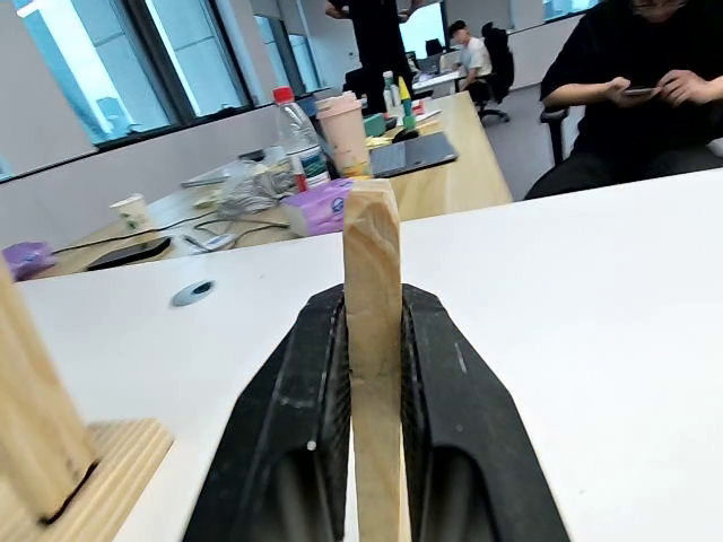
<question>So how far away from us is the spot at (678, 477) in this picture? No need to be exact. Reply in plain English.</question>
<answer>Roughly 16 cm.</answer>
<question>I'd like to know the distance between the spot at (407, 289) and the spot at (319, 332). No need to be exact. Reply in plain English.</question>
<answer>I'd say 3 cm.</answer>
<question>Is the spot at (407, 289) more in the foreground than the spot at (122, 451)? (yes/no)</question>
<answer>Yes.</answer>
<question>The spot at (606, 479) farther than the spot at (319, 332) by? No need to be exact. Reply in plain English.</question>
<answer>Roughly 10 cm farther from the camera.</answer>
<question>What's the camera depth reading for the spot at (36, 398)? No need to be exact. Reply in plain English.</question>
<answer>Its depth is about 19 cm.</answer>
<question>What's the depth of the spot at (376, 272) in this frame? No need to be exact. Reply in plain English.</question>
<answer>Around 8 cm.</answer>
